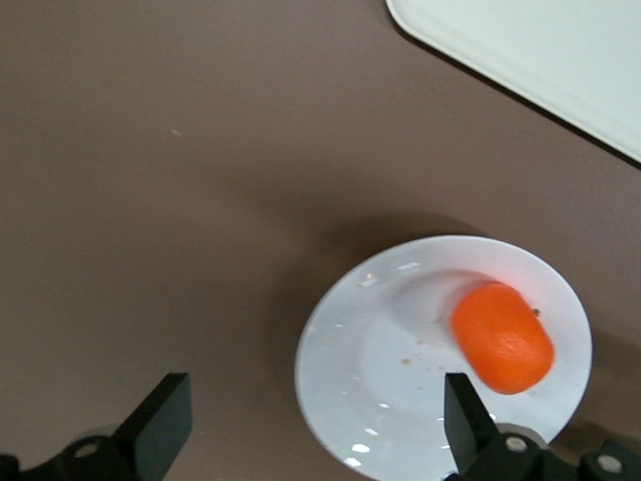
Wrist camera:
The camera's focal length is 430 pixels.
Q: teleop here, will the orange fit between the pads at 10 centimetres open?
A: Yes.
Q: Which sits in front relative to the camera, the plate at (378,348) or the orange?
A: The orange.
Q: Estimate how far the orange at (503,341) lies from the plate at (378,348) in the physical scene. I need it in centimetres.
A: 9.6 centimetres.
